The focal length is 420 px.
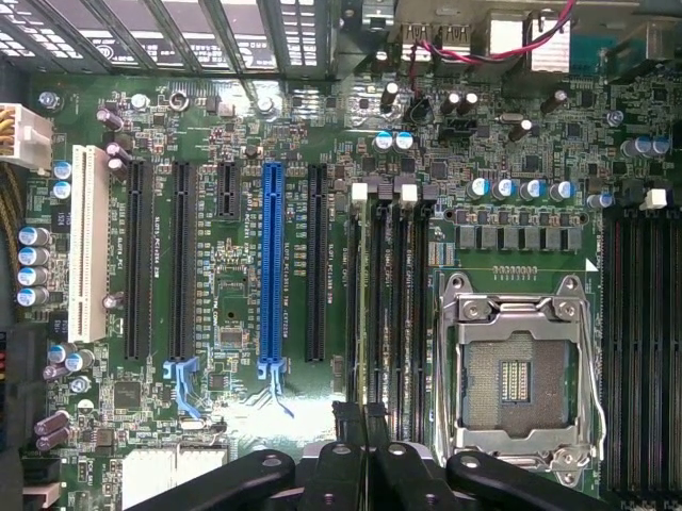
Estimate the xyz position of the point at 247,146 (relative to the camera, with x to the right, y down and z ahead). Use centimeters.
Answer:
(-4.4, -5.4, 19.8)

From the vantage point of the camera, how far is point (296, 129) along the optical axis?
20.0 cm

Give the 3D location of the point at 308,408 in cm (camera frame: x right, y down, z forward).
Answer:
(-1.5, 7.0, 19.8)

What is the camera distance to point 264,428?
197 mm

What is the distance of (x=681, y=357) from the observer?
204mm

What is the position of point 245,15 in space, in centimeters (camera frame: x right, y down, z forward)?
(-3.4, -8.9, 15.1)

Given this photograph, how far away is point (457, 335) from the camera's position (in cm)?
19.5

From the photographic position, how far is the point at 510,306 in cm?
19.8

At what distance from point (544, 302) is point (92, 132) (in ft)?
0.751

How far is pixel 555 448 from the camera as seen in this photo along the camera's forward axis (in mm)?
198

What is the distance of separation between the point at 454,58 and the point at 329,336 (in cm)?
13.9

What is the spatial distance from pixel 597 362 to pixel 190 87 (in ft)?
0.778

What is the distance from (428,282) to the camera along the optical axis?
0.200 metres

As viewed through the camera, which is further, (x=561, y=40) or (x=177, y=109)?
(x=177, y=109)

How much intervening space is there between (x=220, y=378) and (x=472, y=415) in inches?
4.75

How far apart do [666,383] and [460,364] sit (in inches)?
4.07

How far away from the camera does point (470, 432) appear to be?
19.6cm

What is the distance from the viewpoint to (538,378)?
0.200 meters

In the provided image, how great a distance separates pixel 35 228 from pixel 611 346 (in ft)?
0.908
